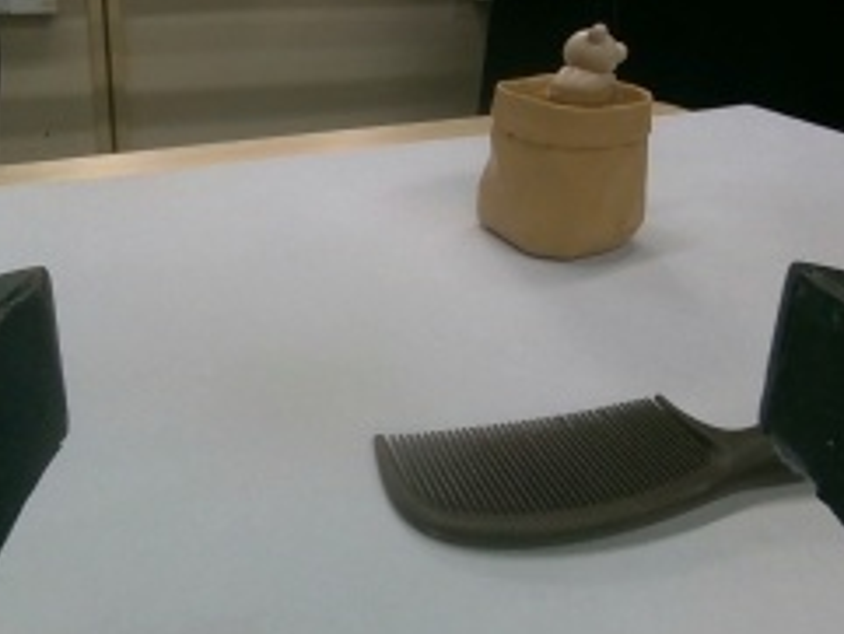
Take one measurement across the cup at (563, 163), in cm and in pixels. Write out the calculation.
Physical size ≈ 7.5 cm
Endpoints: (555, 258), (569, 105)
Size in the image = √((569 - 555)² + (258 - 105)²) = 154 px
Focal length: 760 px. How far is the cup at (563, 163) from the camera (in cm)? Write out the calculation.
Distance from the camera = focal length · physical size / size in the image = 760 · 7.5 / 154 = 37.0 cm
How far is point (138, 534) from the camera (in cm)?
20.8
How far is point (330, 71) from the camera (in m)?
1.715
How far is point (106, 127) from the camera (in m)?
1.519
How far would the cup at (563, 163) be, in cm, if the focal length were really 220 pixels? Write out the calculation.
Distance from the camera = focal length · physical size / size in the image = 220 · 7.5 / 154 = 10.7 cm
